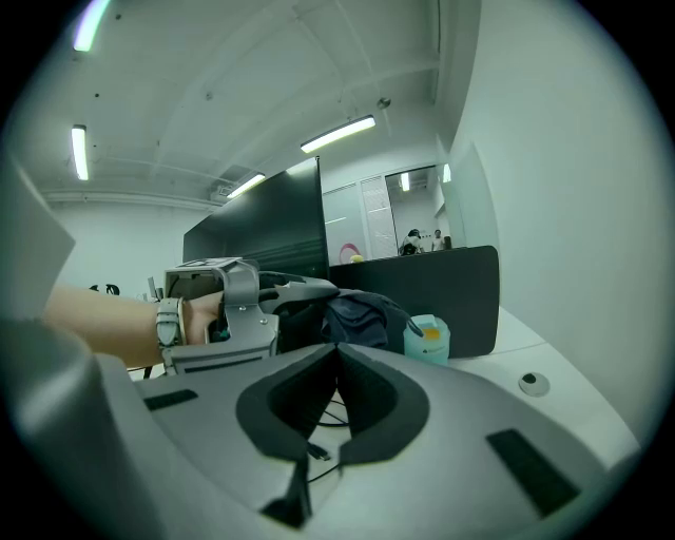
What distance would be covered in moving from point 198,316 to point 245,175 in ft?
15.12

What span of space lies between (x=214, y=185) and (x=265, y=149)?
1.69m

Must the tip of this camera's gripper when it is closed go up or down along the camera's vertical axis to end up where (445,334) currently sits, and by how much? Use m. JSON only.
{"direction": "down", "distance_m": 0.054}

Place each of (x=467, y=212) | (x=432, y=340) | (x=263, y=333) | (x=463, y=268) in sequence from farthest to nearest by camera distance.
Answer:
(x=467, y=212)
(x=463, y=268)
(x=432, y=340)
(x=263, y=333)

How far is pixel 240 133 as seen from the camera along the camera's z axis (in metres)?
2.05

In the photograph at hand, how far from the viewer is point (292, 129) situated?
2.34 metres

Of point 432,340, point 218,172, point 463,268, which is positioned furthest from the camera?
point 218,172

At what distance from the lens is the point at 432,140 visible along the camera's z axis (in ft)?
6.34

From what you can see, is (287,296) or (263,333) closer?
(263,333)

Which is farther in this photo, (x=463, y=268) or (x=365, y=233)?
(x=365, y=233)

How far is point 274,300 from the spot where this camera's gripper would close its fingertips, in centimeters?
7.2

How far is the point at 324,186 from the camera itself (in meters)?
2.83

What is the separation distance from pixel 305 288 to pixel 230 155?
392.6cm

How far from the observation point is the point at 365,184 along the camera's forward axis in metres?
2.52

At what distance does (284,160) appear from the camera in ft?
10.08

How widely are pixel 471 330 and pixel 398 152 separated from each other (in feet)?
9.58

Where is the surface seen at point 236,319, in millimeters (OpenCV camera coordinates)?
(-73, 38, 102)

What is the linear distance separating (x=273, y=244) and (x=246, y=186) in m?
3.33

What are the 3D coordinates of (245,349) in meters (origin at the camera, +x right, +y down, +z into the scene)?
(-0.053, 0.047, 0.078)

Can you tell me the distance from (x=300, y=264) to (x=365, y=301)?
0.437 ft

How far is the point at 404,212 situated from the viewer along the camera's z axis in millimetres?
3352

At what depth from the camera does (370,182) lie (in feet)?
8.13

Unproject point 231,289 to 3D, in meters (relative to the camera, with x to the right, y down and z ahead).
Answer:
(-0.085, 0.018, 0.113)

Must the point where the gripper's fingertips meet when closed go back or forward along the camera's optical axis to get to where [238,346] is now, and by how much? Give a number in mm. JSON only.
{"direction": "back", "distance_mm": 28}

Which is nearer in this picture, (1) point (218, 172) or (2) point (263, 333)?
(2) point (263, 333)

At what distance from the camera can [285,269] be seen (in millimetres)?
274

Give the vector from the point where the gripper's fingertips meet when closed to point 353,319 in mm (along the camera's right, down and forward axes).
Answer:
(25, 5, 65)
